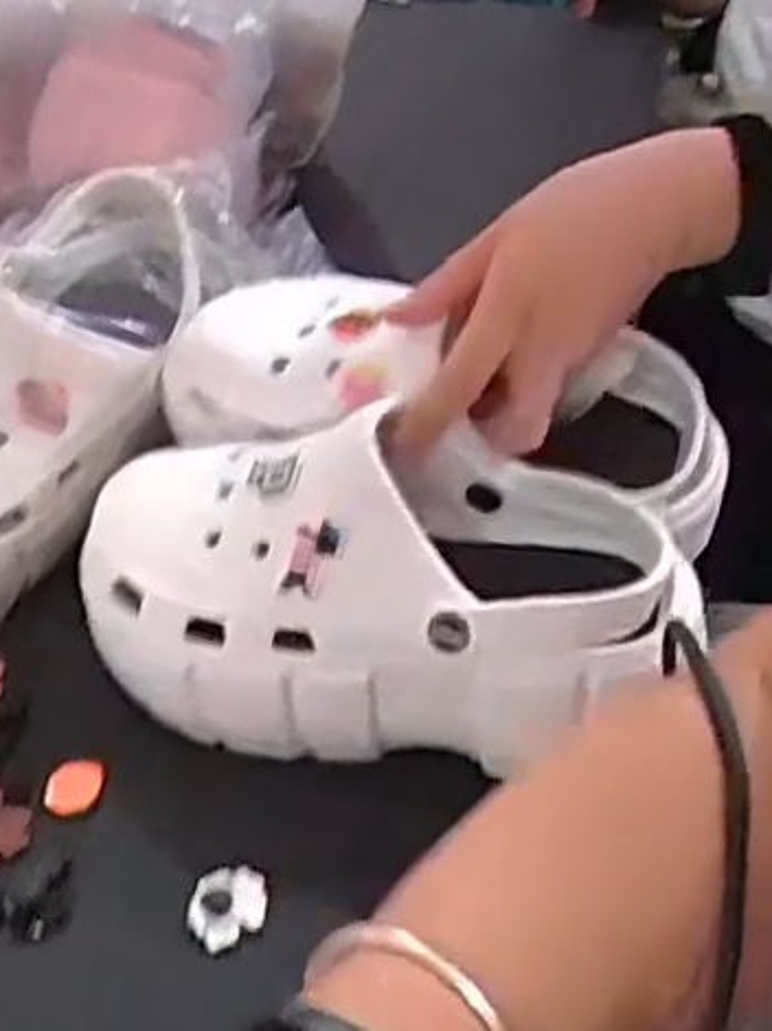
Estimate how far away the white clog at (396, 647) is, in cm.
50.7
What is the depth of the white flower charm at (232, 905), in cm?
46.8
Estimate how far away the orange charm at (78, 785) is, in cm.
51.5
